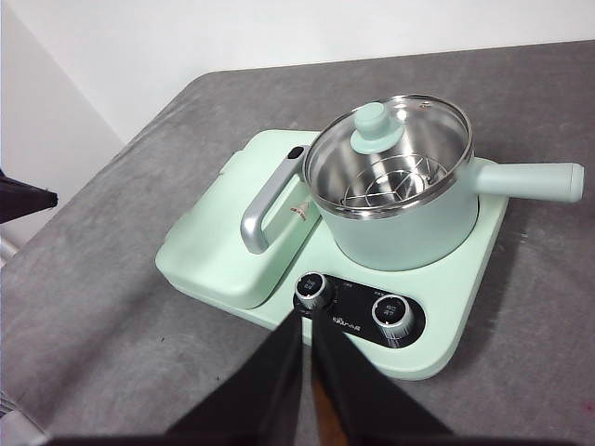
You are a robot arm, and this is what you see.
Compare the depth of the spot at (46, 356) and the spot at (463, 193); which is closer to the camera? Reply in plain English.
The spot at (463, 193) sits closer.
Which object lies further away from the lens, the spot at (287, 19) or the spot at (495, 291)? Reply in plain English.
The spot at (287, 19) is further.
How much further from the camera does the spot at (36, 63) appear to be than the spot at (397, 38)? Reply in plain English.
That's about 61.0 centimeters.
